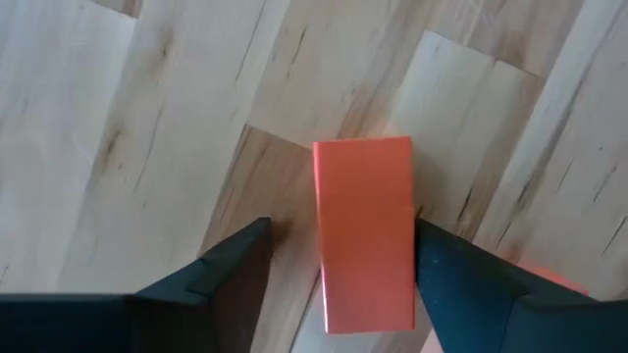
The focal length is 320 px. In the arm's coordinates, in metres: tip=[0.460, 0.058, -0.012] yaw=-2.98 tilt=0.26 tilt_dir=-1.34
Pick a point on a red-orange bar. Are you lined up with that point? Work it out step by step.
Red-orange bar: at (363, 230)
Spot straight below the gripper: (345, 234)
Offset right in the picture: about 0.004 m
Offset up in the picture: about 0.006 m
Picture right, in the arm's axes = (cos(yaw), sin(yaw)) = (cos(-2.98), sin(-2.98)) = (-0.987, -0.161)
Picture up, in the arm's axes = (-sin(yaw), cos(yaw)) = (0.161, -0.987)
Move = offset right * picture right + offset up * picture up = 0.004 * (-0.987, -0.161) + 0.006 * (0.161, -0.987) = (-0.003, -0.007) m
Target = tip + move = (0.460, 0.058) + (-0.003, -0.007) = (0.457, 0.051) m
Length of the move = sqrt((-0.003)^2 + (-0.007)^2) = 0.008 m
Lined up (within 0.02 m)? 0.008 < 0.02, so yes
